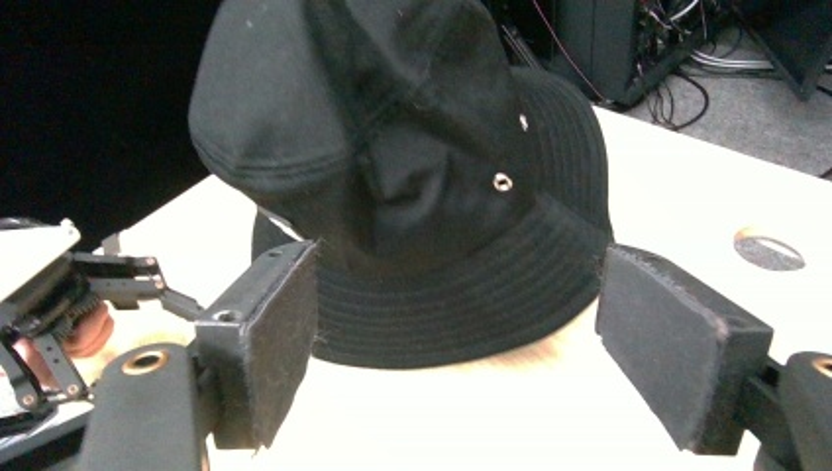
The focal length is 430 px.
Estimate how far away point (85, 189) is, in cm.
101.9
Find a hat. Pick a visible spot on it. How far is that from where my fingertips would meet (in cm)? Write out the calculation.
Where the fingertips would meet: at (449, 260), depth ≈ 11.2 cm
Hat: at (411, 148), depth ≈ 20.2 cm
Ahead = object depth − fingertip depth = 20.2 − 11.2 = 9.0 cm
Right of the fingertips ≈ -1.1 cm
Down from the fingertips ≈ -4.8 cm
Straight-line distance = √(ahead² + right² + down²) = √(9.0² + (-1.1)² + (-4.8)²) = 10.3 cm
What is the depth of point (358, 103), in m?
0.197
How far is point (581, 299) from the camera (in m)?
0.232
